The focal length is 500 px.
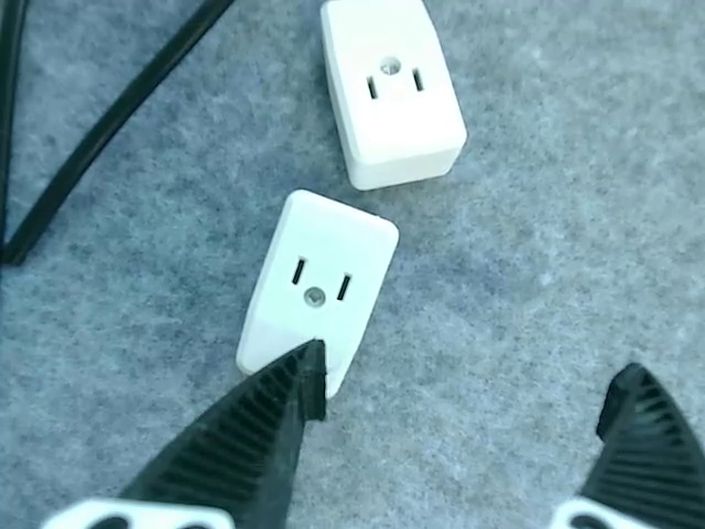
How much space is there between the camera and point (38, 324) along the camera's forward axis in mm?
143

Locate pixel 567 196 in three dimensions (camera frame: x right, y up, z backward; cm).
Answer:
(6.5, 2.2, -16.1)

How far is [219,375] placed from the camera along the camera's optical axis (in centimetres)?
14.6

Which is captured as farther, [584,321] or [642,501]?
[584,321]

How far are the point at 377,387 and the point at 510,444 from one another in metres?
0.04

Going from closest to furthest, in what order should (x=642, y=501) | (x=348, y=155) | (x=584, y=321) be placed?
(x=642, y=501) < (x=348, y=155) < (x=584, y=321)

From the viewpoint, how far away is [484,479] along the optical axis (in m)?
0.15

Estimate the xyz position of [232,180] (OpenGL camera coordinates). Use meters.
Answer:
(-0.041, 0.026, -0.151)

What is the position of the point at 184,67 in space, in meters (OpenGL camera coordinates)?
(-0.055, 0.060, -0.152)

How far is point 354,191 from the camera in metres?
0.15

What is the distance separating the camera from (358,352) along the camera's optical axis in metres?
0.15

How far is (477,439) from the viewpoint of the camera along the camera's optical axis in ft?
0.50

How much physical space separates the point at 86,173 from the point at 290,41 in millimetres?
73

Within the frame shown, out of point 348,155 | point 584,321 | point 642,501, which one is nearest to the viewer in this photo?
point 642,501

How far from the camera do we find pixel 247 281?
0.489ft

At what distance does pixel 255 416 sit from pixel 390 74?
9.4cm

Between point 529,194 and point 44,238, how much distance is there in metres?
0.15

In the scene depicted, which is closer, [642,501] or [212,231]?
[642,501]

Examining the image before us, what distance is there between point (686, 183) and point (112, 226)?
182 mm

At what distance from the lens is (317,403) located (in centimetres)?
11.4

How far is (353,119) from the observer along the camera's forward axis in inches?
5.19

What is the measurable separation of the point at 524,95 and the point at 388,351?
0.307 feet

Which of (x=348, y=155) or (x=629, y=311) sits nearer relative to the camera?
(x=348, y=155)
